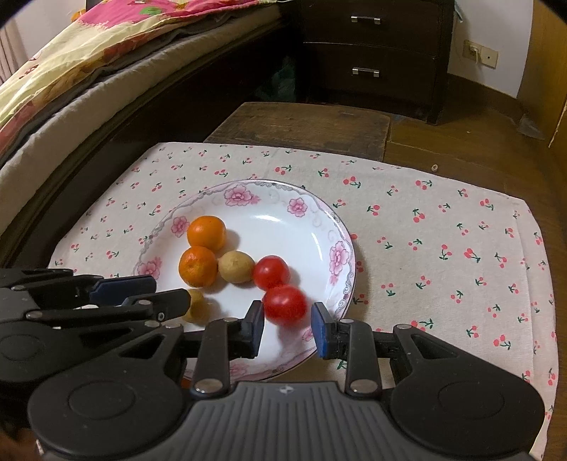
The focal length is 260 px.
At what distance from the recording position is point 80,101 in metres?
0.249

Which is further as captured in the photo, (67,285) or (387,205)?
(387,205)

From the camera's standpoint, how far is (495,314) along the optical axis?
0.170m

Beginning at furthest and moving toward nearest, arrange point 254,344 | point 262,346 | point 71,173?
1. point 71,173
2. point 262,346
3. point 254,344

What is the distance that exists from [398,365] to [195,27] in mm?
656

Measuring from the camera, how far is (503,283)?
0.183m

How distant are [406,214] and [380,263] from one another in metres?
0.065

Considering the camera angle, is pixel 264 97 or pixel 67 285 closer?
pixel 67 285

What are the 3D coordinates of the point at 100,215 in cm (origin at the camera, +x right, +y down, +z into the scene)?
(-25.8, -4.3, 30.0)

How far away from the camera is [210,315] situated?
20.4cm

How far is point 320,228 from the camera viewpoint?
22.3 cm

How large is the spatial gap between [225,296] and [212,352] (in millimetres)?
143

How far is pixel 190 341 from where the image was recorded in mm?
84

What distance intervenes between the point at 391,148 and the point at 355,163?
1.787 ft

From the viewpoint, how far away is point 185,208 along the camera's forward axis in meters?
0.244

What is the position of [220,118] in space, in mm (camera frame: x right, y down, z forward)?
(-159, -313, 577)

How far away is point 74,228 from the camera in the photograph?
28.8 cm

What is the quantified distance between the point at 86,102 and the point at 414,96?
92.3cm

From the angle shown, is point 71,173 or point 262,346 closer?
point 262,346

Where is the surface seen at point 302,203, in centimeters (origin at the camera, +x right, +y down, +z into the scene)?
(1.4, -3.9, 23.5)

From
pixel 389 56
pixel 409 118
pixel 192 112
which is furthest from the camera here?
pixel 409 118

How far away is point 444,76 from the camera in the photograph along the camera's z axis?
61.2 cm

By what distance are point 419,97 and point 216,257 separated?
34.92 inches
